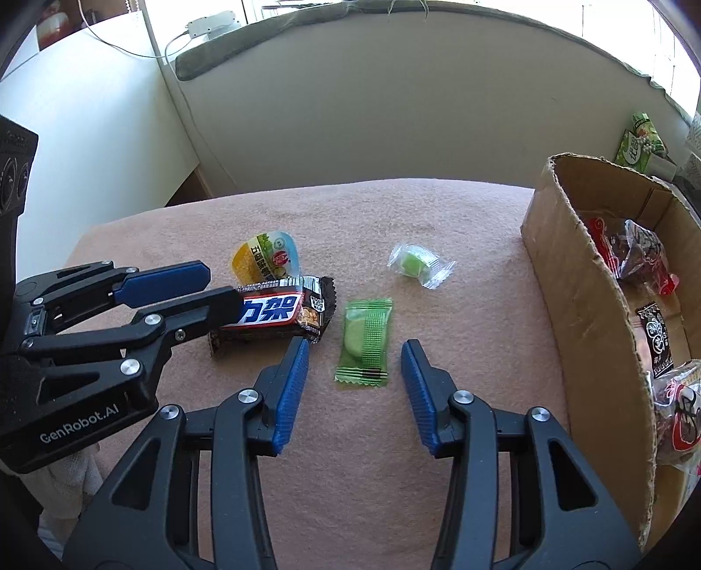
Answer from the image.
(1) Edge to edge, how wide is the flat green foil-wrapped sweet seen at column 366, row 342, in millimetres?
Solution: roughly 22 mm
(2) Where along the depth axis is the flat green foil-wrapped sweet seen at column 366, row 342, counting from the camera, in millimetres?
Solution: roughly 128 mm
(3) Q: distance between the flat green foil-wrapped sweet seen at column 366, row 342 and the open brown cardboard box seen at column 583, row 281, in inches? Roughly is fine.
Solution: roughly 4 in
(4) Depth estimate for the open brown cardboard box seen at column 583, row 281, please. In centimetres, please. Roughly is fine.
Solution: roughly 8 cm
